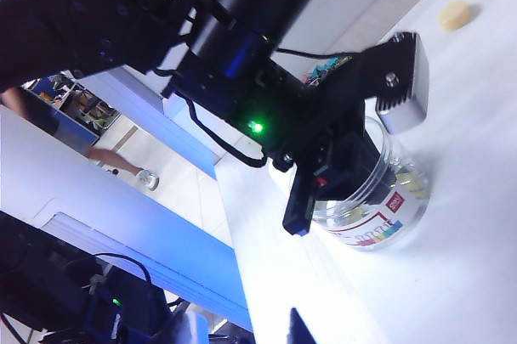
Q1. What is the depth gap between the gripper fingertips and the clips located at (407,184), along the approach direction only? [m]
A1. Roughly 0.186 m.

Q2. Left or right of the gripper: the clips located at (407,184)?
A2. Going by the photo, right.

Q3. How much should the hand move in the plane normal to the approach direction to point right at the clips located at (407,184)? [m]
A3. Move the gripper 0.106 m to the right and 0.089 m down.

